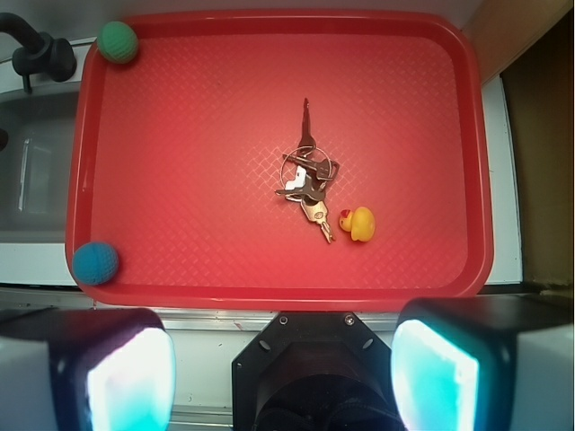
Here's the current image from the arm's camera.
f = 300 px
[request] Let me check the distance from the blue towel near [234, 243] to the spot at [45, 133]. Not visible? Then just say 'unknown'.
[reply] unknown
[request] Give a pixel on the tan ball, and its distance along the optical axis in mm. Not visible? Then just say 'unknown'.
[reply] unknown
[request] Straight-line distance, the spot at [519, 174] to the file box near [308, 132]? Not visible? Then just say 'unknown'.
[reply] unknown
